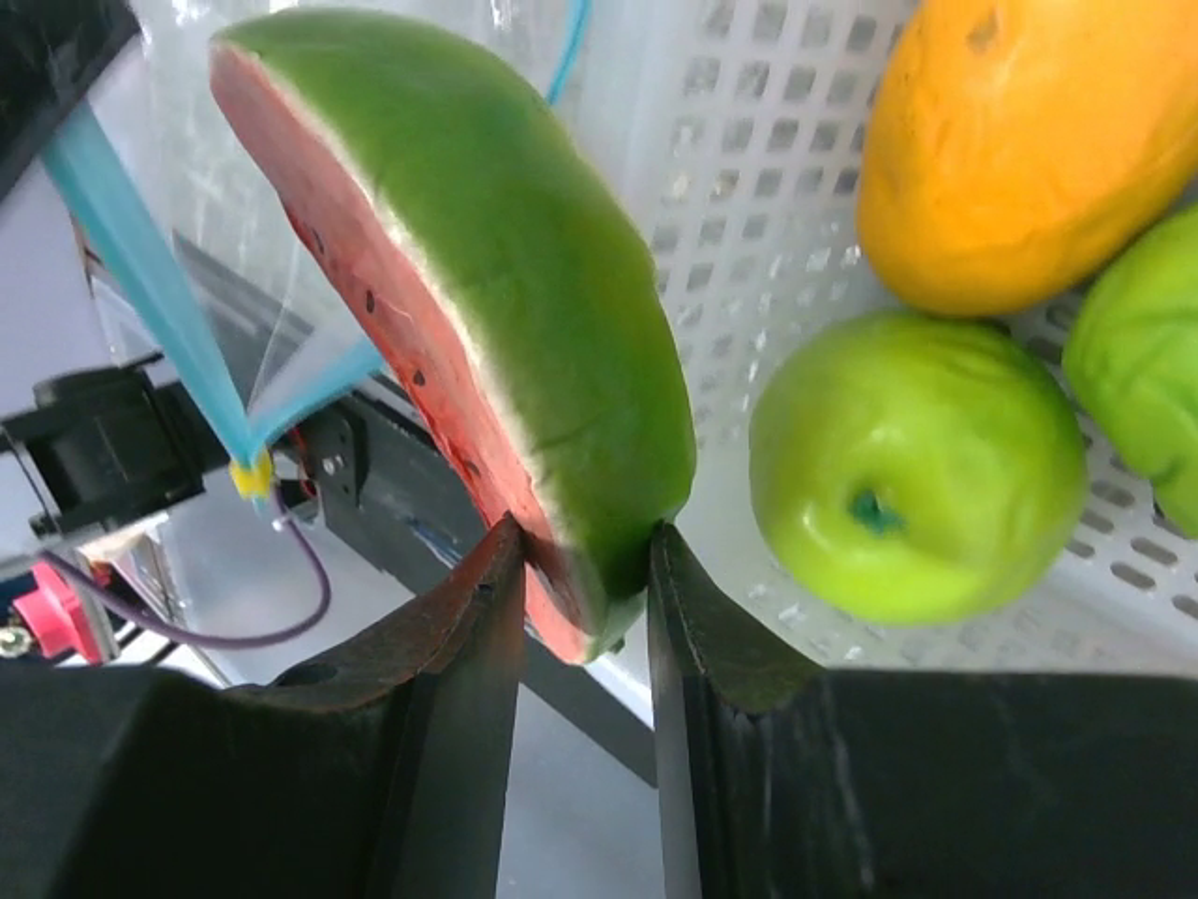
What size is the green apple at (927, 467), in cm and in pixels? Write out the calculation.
Real size ≈ 7.3 cm
Edges: (751, 467), (1084, 467)
Size in the image = 1084 - 751 = 333 px
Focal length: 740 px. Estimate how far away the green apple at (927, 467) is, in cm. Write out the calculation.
Depth = focal length * real size / size in the image = 740 * 7.3 / 333 = 16.2 cm
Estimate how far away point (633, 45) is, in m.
0.124
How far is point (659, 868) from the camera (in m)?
0.415
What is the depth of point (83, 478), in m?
0.383
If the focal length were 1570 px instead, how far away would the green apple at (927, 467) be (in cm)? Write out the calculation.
Depth = focal length * real size / size in the image = 1570 * 7.3 / 333 = 34.4 cm
